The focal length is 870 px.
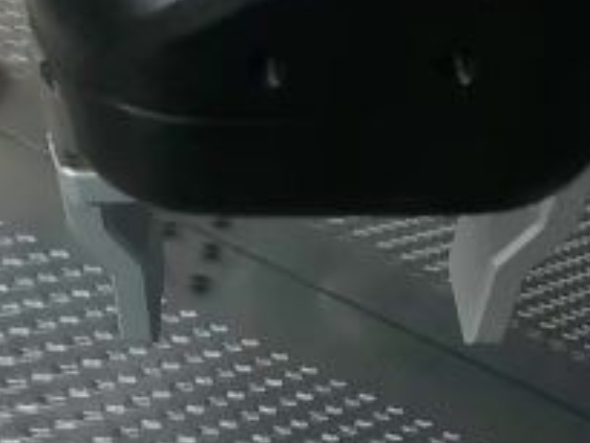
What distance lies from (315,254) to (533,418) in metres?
0.179

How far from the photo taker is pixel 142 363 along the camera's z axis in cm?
45.4

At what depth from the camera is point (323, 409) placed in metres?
0.493

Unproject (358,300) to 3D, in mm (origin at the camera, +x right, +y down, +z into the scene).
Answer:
(41, 52, 570)

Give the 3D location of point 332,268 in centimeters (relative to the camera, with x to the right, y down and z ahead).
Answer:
(2.5, 3.1, 57.8)

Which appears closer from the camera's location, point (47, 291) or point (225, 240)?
point (47, 291)

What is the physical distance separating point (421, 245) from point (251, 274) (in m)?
0.157

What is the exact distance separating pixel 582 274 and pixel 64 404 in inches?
18.05

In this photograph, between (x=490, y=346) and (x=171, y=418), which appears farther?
(x=490, y=346)

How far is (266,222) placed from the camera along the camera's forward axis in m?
0.574

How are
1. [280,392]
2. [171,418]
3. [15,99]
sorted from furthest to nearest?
[15,99]
[280,392]
[171,418]

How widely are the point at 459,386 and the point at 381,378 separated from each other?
60 millimetres

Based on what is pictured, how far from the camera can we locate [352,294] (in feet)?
1.869

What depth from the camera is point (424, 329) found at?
583 mm

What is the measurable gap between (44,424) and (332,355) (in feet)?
0.615

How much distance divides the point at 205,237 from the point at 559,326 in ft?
0.937

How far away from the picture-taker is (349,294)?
0.569 m

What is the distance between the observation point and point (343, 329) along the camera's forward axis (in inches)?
21.42

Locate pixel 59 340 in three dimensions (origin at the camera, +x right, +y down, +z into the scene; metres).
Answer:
(-0.121, 0.061, 0.438)

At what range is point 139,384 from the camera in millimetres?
445

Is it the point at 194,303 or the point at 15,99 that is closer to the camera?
the point at 194,303

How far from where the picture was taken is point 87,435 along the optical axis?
16.16 inches

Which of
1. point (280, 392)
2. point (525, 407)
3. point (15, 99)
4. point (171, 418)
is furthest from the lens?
point (525, 407)
